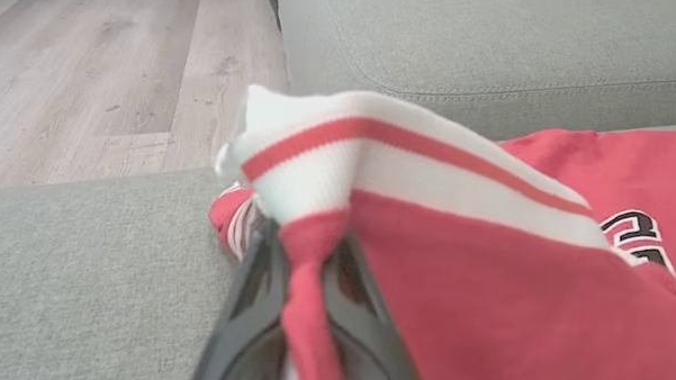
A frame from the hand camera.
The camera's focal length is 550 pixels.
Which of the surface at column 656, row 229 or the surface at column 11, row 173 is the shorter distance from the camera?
the surface at column 656, row 229
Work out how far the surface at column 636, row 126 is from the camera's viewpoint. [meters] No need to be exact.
~0.54 m
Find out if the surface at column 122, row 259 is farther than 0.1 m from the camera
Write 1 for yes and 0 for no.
1
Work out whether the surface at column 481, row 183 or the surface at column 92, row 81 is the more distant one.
the surface at column 92, row 81
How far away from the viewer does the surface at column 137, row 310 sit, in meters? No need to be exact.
~0.22 m
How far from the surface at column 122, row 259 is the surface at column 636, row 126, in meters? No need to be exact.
~0.49 m
